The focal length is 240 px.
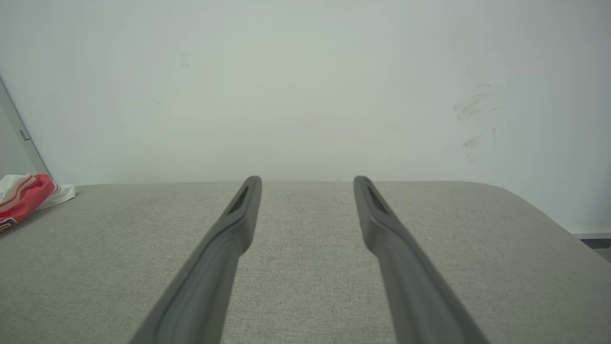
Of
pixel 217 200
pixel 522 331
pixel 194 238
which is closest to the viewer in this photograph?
pixel 522 331

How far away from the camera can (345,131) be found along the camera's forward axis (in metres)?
0.637

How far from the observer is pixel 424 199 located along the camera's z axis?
399mm

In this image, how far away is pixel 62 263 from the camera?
0.970ft

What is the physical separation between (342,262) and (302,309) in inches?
2.89

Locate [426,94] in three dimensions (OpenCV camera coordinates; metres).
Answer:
(0.306, -0.188, 0.575)

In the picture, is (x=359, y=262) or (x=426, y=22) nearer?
(x=359, y=262)

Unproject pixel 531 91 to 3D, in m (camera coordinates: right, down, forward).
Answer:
(0.554, -0.191, 0.540)

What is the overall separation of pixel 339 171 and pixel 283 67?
32.2 cm

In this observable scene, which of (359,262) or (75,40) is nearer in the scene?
(359,262)

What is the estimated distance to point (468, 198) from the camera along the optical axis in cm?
40.1

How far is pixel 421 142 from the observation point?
62.3 cm

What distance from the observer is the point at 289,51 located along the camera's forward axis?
57.3 centimetres

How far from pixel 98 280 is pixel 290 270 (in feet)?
0.768

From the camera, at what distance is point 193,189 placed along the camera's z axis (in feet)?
1.603

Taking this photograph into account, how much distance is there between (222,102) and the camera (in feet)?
2.107

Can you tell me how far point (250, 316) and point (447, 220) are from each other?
30.0cm
